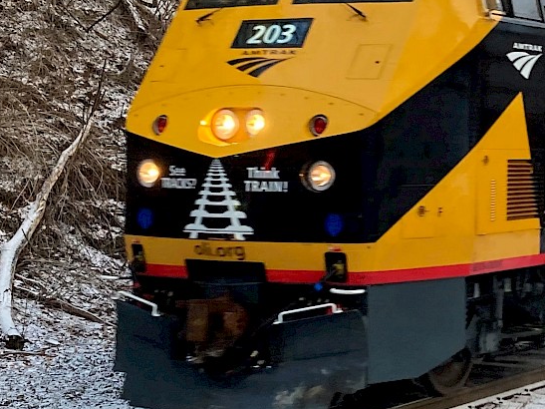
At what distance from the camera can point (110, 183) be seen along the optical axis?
14.8 m

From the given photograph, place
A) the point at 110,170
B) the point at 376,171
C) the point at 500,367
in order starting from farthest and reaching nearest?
1. the point at 110,170
2. the point at 500,367
3. the point at 376,171

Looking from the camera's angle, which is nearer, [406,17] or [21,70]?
[406,17]

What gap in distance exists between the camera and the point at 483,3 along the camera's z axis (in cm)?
802

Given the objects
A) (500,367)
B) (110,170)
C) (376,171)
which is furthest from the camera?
(110,170)

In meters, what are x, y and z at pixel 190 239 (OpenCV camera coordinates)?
(-0.50, 0.22, 7.90)

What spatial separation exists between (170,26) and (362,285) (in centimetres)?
259

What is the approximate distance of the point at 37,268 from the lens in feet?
43.8

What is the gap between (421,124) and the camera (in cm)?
756

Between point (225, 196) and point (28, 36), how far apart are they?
9713 millimetres

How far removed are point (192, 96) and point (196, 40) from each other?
58 centimetres

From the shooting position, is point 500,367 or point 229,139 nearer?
point 229,139

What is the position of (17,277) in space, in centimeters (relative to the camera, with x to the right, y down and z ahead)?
(-251, 73, 1294)

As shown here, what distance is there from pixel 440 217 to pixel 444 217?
0.03 metres

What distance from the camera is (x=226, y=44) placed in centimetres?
823

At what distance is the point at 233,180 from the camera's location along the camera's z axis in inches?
303

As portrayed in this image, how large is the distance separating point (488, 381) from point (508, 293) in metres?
1.07

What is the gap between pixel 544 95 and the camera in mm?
8441

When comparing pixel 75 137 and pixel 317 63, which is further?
pixel 75 137

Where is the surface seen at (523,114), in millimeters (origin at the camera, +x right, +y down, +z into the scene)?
(1691, -612, 8252)

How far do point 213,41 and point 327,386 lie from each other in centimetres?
242

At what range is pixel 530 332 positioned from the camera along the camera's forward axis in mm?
8833

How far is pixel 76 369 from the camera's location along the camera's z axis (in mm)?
10350
